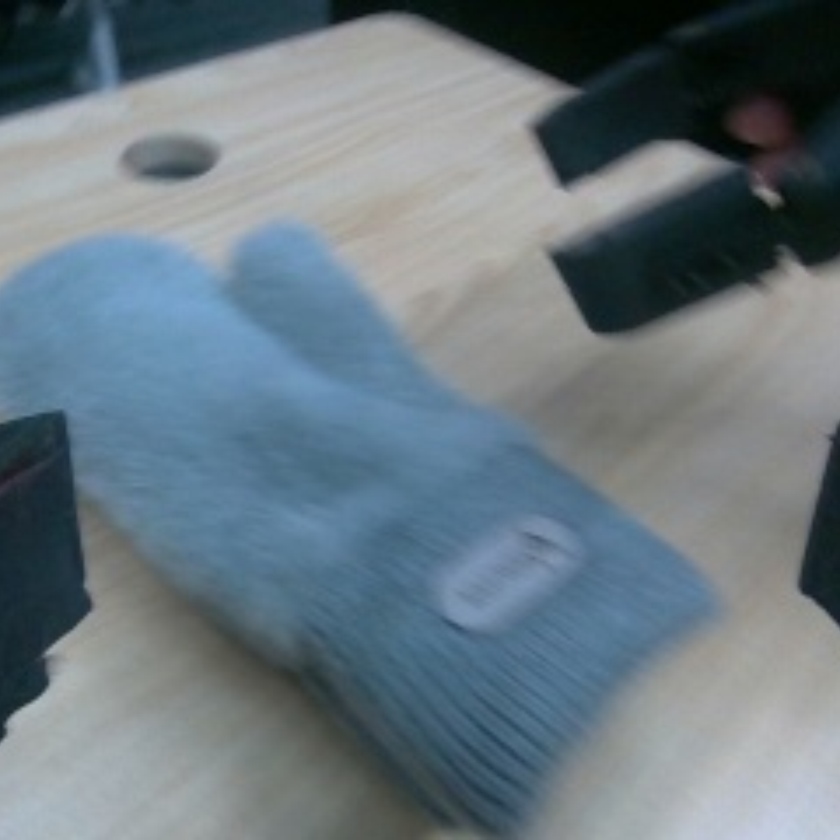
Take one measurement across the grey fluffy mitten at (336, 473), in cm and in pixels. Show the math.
Actual size ≈ 8.8 cm
Opposite edges: (218, 610), (424, 372)
Size in pixels = √((424 − 218)² + (610 − 372)²) = 315 px
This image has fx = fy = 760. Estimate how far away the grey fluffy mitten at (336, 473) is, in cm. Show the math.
Distance from the camera = focal length × actual size ÷ size in pixels = 760 × 8.8 ÷ 315 = 21.2 cm
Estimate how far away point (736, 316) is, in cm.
34.0
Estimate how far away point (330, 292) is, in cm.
22.7
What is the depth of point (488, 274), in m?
0.346
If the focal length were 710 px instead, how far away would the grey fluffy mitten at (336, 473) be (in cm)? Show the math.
Distance from the camera = focal length × actual size ÷ size in pixels = 710 × 8.8 ÷ 315 = 19.8 cm
